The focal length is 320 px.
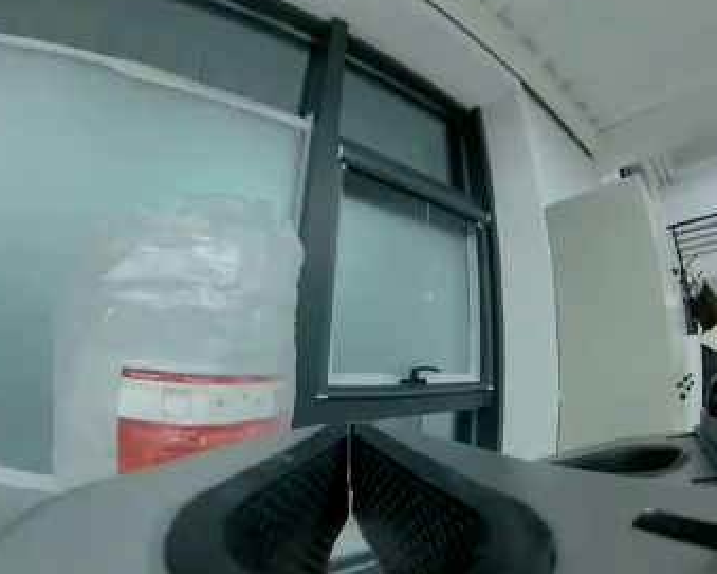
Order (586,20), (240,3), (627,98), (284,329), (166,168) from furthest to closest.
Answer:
(627,98) → (586,20) → (240,3) → (166,168) → (284,329)

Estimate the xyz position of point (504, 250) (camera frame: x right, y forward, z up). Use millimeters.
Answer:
(666, 1384, 160)

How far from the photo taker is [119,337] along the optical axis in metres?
0.213

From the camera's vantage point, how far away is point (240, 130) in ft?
2.977

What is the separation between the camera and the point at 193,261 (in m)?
0.244

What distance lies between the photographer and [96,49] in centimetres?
71.2

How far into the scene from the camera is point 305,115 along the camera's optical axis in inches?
43.43

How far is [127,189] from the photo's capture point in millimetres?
706

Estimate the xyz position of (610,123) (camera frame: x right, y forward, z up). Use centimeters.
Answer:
(191.2, 189.3, 120.3)

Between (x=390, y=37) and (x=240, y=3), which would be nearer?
(x=240, y=3)

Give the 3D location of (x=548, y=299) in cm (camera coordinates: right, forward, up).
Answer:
(75.5, 117.1, -5.6)

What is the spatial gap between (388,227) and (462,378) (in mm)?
686

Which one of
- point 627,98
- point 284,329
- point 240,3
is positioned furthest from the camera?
point 627,98

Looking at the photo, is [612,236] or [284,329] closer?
[284,329]

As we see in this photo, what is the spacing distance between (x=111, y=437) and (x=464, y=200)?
139.8 centimetres

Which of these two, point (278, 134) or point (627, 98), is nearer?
point (278, 134)

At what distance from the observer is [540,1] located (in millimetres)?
1149

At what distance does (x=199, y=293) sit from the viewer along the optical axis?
245 millimetres

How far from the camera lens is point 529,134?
4.379ft

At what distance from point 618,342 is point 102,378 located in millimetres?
1321

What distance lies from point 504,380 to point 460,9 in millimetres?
1671

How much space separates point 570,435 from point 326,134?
54.19 inches

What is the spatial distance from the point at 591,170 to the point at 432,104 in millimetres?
1357
